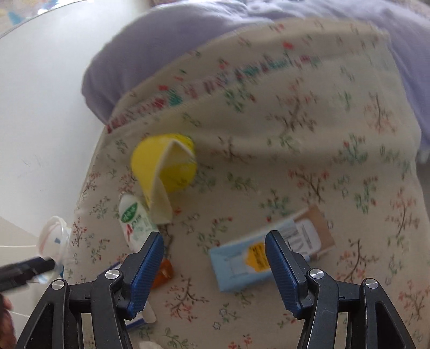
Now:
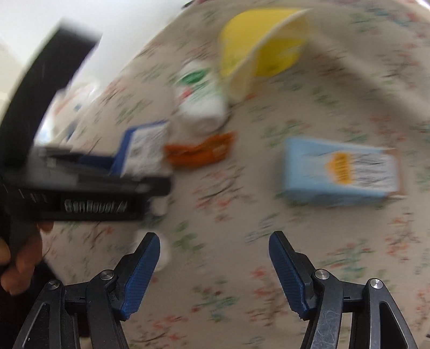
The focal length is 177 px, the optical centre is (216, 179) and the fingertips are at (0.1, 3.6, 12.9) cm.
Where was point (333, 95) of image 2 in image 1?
[243, 176]
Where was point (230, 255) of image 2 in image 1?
[208, 340]
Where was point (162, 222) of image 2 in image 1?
[154, 332]
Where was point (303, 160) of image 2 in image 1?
[226, 263]
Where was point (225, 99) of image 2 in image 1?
[158, 225]
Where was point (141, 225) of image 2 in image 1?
[142, 337]
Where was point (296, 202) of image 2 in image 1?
[238, 291]
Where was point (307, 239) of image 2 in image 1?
[259, 312]
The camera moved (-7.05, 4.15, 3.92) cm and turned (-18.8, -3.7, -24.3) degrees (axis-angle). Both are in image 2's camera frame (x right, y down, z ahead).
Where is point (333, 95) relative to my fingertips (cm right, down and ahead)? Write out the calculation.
Same point in image 1: (243, 176)
Lens distortion: too large to triangulate
Depth by eye: about 15.2 cm
Right of the camera: about 13.2 cm
Down from the camera: about -9.4 cm
Offset = (right, down, depth) - fingertips = (13.2, -9.4, 15.2) - (0.1, 3.6, 12.9) = (13.1, -13.0, 2.3) cm
Between the fingers? no
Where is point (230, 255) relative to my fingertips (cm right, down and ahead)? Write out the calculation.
Same point in image 1: (208, 340)
Lens distortion: too large to triangulate
Depth by eye: about 14.3 cm
Right of the camera: about 1.3 cm
Down from the camera: about 6.7 cm
Offset = (right, down, depth) - fingertips = (1.3, 6.7, 14.3) - (0.1, 3.6, 12.9) = (1.2, 3.1, 1.4) cm
Between the fingers? no
